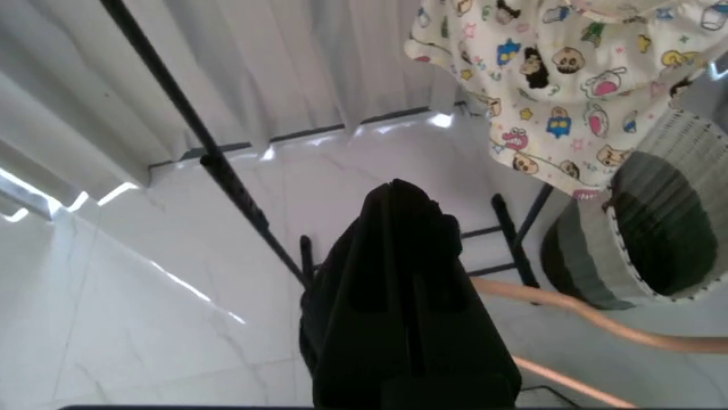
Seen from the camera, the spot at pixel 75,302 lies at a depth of 1.34 m.
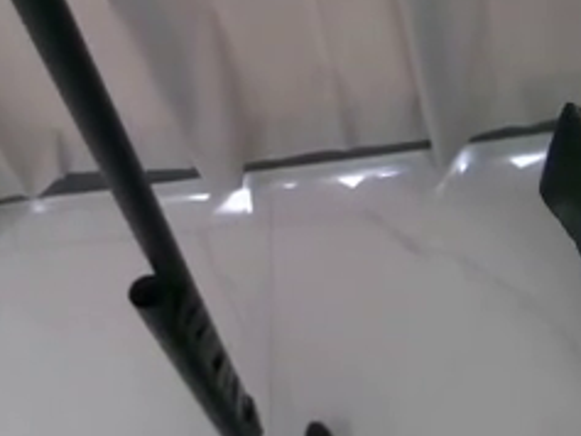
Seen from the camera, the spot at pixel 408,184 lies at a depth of 1.42 m.
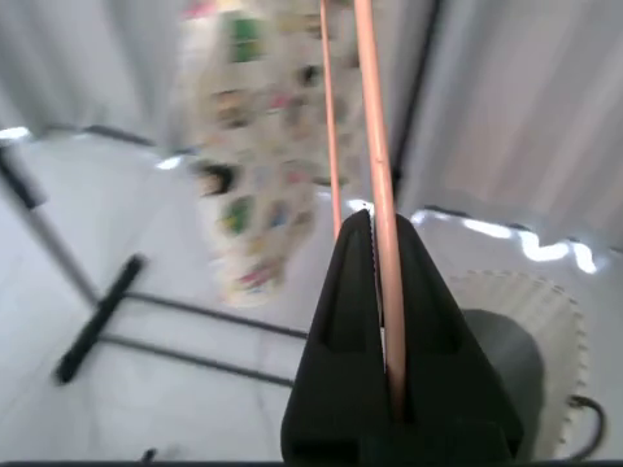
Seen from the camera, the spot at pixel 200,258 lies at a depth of 1.38 m.
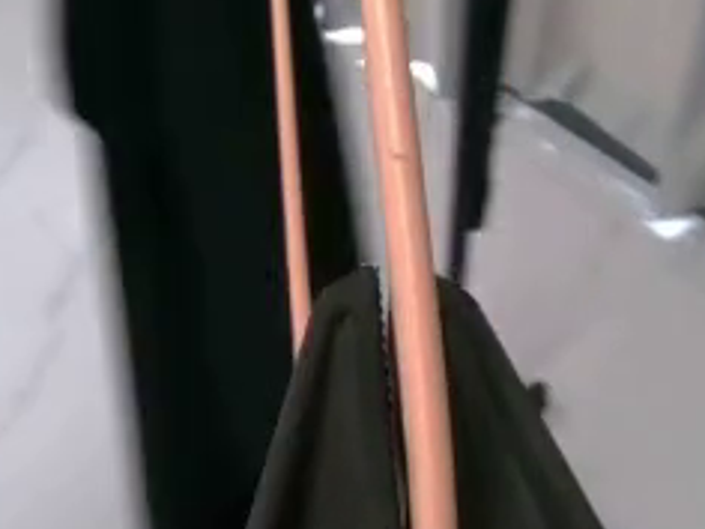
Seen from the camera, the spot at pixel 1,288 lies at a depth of 1.60 m.
